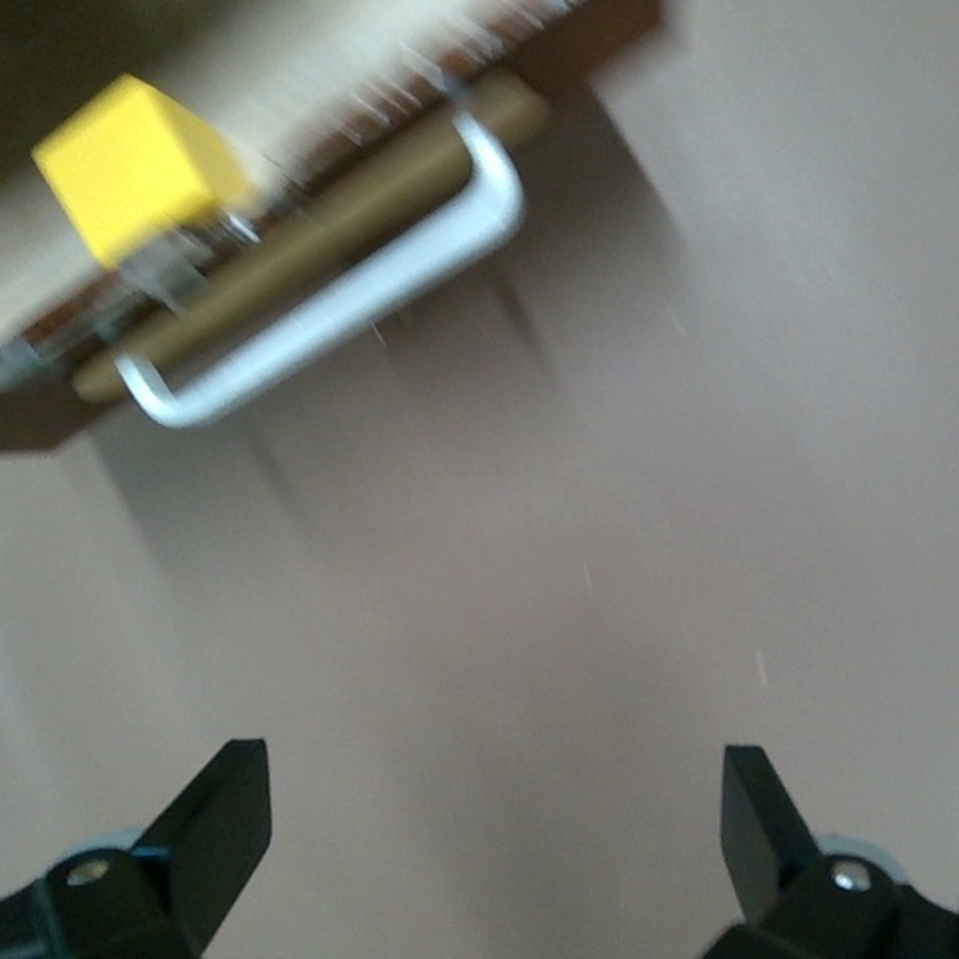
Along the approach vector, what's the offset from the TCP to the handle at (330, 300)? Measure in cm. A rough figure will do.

16

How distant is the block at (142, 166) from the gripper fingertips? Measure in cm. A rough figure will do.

25

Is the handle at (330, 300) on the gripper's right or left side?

left

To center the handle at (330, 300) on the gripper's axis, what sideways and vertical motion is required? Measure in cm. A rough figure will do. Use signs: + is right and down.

[-8, -12]

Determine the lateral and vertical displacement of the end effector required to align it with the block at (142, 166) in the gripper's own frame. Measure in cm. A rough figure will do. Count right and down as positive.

[-14, -16]

